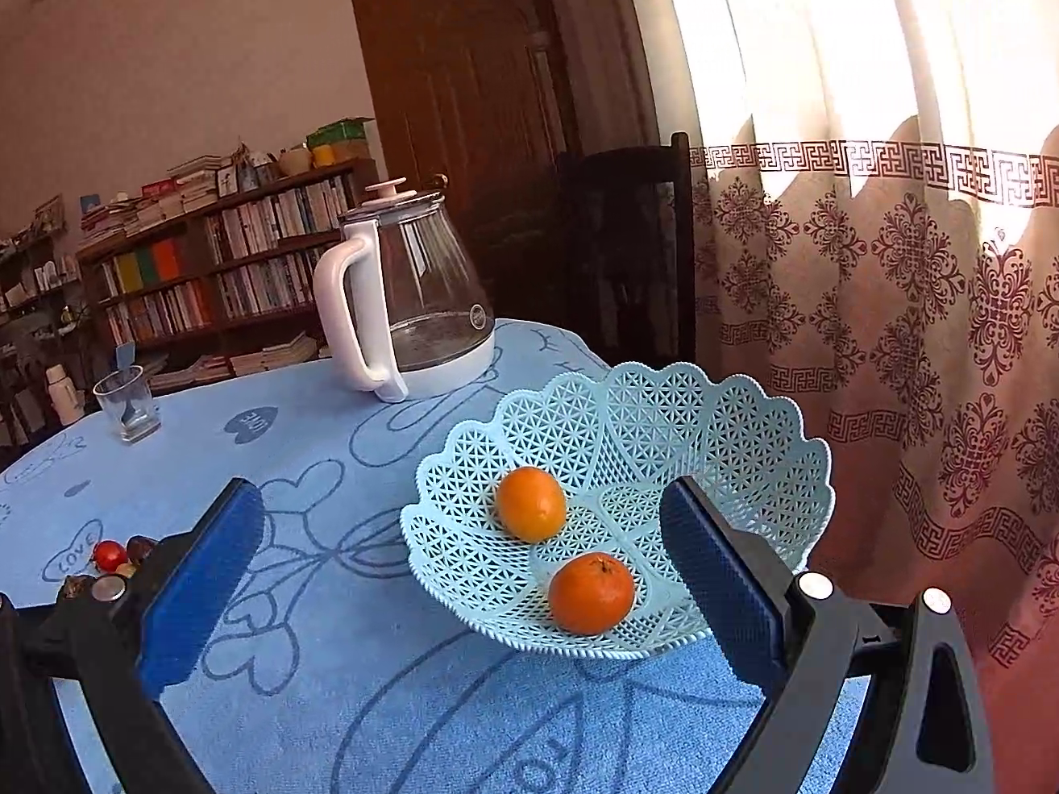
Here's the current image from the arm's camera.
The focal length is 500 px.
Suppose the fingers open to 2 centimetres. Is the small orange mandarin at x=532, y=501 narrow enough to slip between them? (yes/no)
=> No
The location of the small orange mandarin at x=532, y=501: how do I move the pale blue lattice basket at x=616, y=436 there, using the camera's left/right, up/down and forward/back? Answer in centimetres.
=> 6.4 centimetres to the left, 2.4 centimetres down, 5.5 centimetres back
